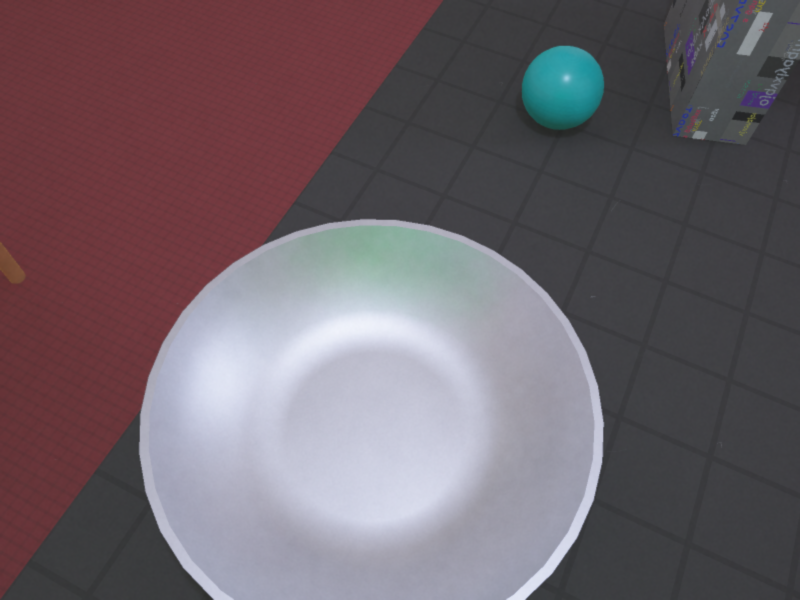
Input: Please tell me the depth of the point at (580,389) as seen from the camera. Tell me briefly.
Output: 24.8 centimetres or so.
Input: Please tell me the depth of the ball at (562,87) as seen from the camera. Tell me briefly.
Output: 32.7 centimetres or so.
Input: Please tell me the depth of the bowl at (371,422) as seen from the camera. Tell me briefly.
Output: 26.7 centimetres or so.
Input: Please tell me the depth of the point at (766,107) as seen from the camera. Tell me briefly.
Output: 33.4 centimetres or so.
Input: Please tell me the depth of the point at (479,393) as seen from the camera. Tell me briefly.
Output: 27.4 centimetres or so.
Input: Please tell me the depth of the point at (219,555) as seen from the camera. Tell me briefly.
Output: 22.1 centimetres or so.
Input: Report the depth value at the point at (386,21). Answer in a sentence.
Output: It's 168.5 centimetres away.
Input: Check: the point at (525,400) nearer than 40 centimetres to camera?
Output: Yes
